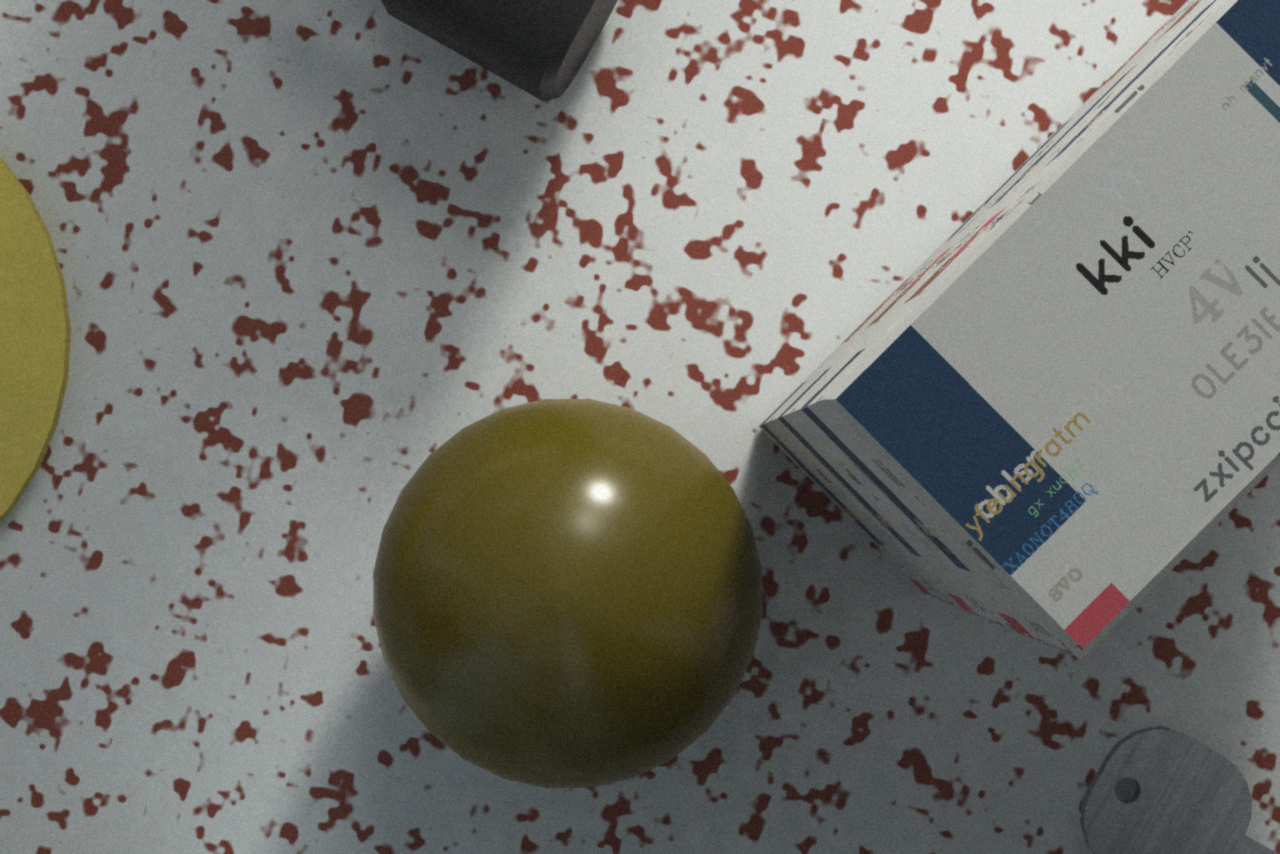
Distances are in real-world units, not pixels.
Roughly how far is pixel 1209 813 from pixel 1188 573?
0.121 feet

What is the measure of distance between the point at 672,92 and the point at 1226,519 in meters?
0.108

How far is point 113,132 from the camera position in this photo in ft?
1.472

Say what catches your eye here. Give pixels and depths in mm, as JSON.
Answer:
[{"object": "ball", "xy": [567, 593], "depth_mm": 391}]

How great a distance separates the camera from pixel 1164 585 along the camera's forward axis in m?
0.447

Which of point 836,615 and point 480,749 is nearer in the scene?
point 480,749

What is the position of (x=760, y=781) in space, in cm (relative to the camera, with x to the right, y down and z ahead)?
(1.9, 5.5, 44.7)

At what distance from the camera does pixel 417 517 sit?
0.404 metres

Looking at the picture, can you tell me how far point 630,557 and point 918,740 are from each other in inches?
3.00

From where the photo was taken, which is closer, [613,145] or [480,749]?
[480,749]

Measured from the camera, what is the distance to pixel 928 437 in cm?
28.7

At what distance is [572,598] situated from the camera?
0.391m

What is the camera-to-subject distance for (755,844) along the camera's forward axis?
0.447 m

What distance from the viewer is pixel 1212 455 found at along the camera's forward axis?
0.942 feet

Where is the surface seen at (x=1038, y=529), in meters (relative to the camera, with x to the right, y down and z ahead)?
(0.039, 0.010, 0.287)

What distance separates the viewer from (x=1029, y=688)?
447 millimetres

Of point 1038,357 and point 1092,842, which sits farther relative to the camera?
point 1092,842

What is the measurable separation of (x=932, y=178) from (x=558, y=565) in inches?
3.88
